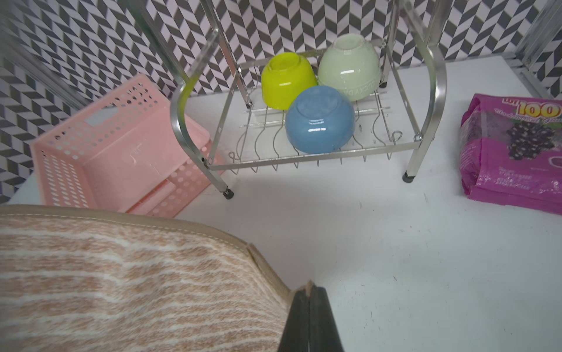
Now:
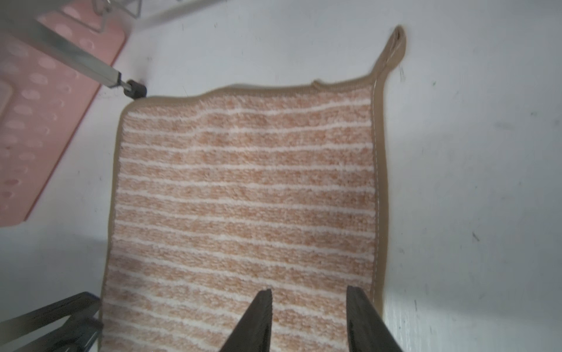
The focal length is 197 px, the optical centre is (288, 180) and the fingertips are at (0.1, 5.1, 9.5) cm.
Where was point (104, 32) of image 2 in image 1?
[214, 163]
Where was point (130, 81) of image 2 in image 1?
[228, 189]
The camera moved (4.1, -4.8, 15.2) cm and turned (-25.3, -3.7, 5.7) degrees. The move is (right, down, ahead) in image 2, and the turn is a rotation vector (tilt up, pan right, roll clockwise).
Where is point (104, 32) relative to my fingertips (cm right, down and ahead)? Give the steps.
Same point in image 1: (214, 163)
Lens distortion: small
With the camera's turn undone = (214, 163) rotated by (25.3, 3.7, -5.7) degrees = (213, 75)
Parallax in x = 213 - 104 = 109 px
Pixels from centre = 213 - 288 = -75 px
Depth = (focal length × move right - pixels from centre × move ahead) / parallax = (197 × 4.1 - (-75) × 15.2) / 109 = (807.7 - (-1140)) / 109 = 1947.7 / 109 = 17.9 cm
Right of the camera ≈ -16.8 cm
Down from the camera ≈ -12.6 cm
From the fingertips = (right, down, depth) - fingertips = (-16.8, -12.6, 17.9) - (0.1, 5.1, 9.5) = (-16.9, -17.7, 8.4) cm
Between the fingers? no
